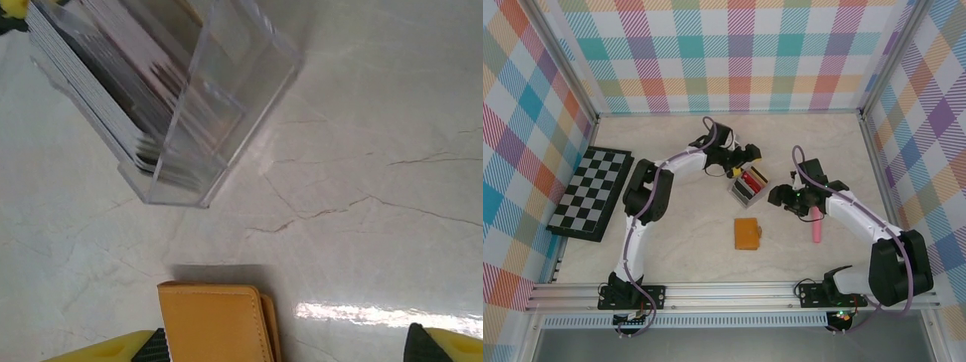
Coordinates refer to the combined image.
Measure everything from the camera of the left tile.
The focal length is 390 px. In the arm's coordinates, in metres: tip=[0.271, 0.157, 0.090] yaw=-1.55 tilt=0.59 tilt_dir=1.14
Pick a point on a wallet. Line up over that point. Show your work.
Wallet: at (221, 351)
Going straight down, the gripper lands at: (388, 250)
Gap right in the picture ≈ -0.084 m
Gap up in the picture ≈ -0.068 m
Picture right, in the arm's axes = (cos(yaw), sin(yaw)) = (cos(-1.55), sin(-1.55)) = (0.021, -1.000)
Picture up, in the arm's axes = (-sin(yaw), cos(yaw)) = (1.000, 0.021)
Move = gap right × picture right + gap up × picture up = -0.084 × (0.021, -1.000) + (-0.068) × (1.000, 0.021) = (-0.070, 0.083) m
Target = tip + move = (0.271, 0.157) + (-0.070, 0.083) = (0.201, 0.240) m
Length of the move = √((-0.070)² + 0.083²) = 0.109 m
Lined up already (within 0.02 m)? 0.109 ≥ 0.02, so no
